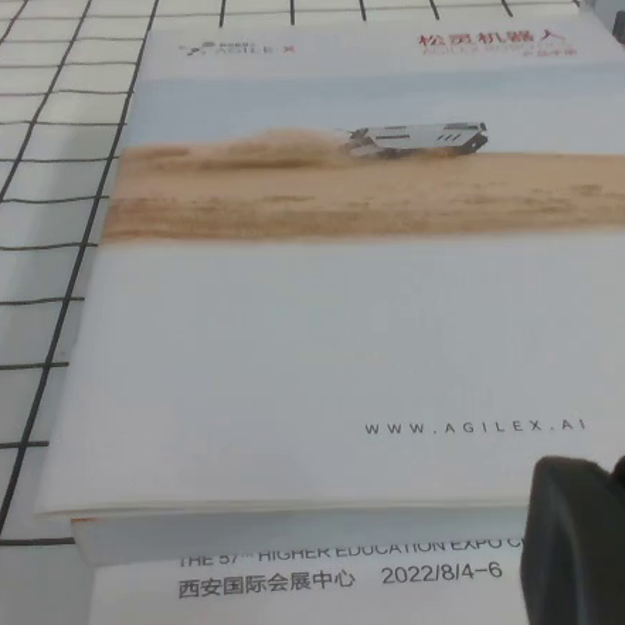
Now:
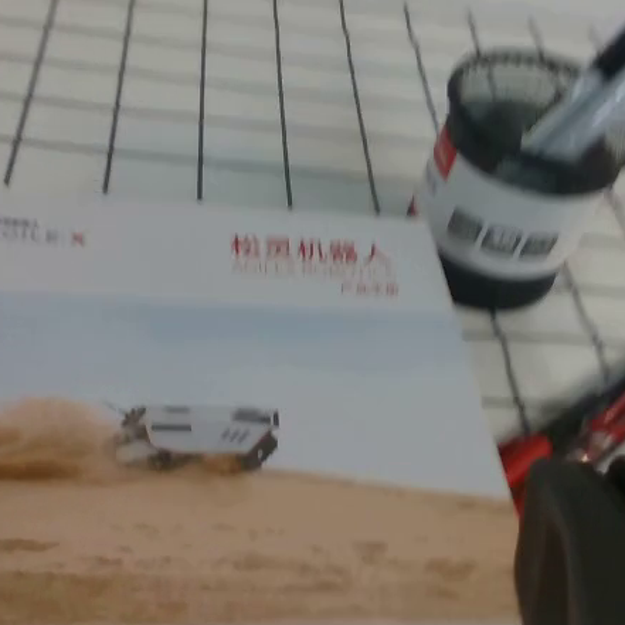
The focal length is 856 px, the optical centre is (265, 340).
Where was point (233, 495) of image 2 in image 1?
[455, 167]
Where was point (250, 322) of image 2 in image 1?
[446, 81]
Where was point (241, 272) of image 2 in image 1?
[431, 54]
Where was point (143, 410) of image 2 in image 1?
[367, 129]
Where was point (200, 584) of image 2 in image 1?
[438, 212]
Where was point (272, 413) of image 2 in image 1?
[479, 123]
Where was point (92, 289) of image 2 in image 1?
[308, 73]
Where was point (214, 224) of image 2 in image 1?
[402, 34]
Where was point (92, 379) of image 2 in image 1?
[320, 117]
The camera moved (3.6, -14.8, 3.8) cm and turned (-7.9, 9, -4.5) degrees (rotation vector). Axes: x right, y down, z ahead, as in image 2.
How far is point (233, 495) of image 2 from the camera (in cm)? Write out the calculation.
Same point in image 1: (455, 167)
Lens distortion: small
With the camera's turn undone = (455, 167) rotated by (7.9, -9, 4.5) degrees = (340, 56)
Disparity in y = 56 - 495 = -439 px
Pixels from centre = 56 - 340 = -284 px
Depth = (focal length × move down - pixels from centre × move ahead) / disparity = (856 × (-14.8) - (-284) × 3.8) / (-439) = (-12668.8 - (-1079.2)) / (-439) = -11589.6 / (-439) = 26.4 cm
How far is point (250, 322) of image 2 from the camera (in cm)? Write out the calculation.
Same point in image 1: (446, 81)
Lens distortion: small
With the camera's turn undone = (446, 81) rotated by (7.9, -9, 4.5) degrees = (339, -36)
Disparity in y = -36 - 322 = -358 px
Pixels from centre = -36 - 340 = -376 px
Depth = (focal length × move down - pixels from centre × move ahead) / disparity = (856 × (-14.8) - (-376) × 3.8) / (-358) = (-12668.8 - (-1428.8)) / (-358) = -11240 / (-358) = 31.4 cm
